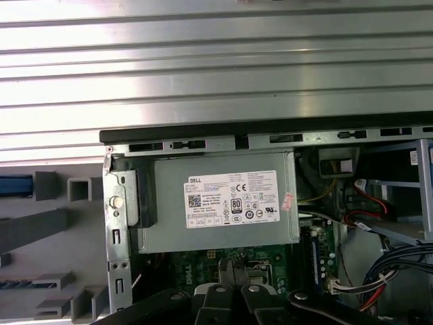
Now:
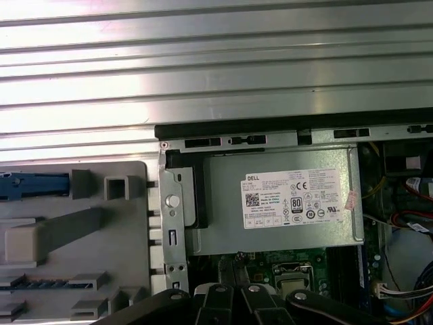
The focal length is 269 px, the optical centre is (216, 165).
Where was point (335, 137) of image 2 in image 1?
[270, 142]
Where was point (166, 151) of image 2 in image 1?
[112, 155]
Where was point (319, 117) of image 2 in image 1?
[257, 123]
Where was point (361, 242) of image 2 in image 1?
[296, 240]
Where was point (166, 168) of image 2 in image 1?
[111, 171]
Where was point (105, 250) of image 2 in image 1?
[71, 250]
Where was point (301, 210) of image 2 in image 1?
[240, 211]
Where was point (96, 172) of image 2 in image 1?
[62, 174]
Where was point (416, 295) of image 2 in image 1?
[363, 290]
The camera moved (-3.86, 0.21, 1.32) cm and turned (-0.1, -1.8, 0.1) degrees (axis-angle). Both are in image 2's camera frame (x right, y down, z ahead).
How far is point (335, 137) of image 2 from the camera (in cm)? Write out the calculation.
Match in image 1: (270, 142)
Lens distortion: small
Corrected for the turn = (270, 142) rotated by (0.1, 1.8, -0.1) degrees = (279, 141)
Shift in x = 279 - 335 = -56 px
Pixels from centre = 279 - 216 = 63 px
Depth = (focal length × move right - pixels from centre × move ahead) / shift = (269 × (-3.86) - 63 × 1.32) / (-56) = (-1038.34 - 83.16) / (-56) = -1121.5 / (-56) = 20.0 cm
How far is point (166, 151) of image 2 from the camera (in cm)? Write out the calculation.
Match in image 1: (112, 155)
Lens distortion: small
Corrected for the turn = (112, 155) rotated by (0.1, 1.8, -0.1) degrees = (122, 155)
Shift in x = 122 - 166 = -44 px
Pixels from centre = 122 - 216 = -94 px
Depth = (focal length × move right - pixels from centre × move ahead) / shift = (269 × (-3.86) - (-94) × 1.32) / (-44) = (-1038.34 - (-124.08)) / (-44) = -914.26 / (-44) = 20.8 cm
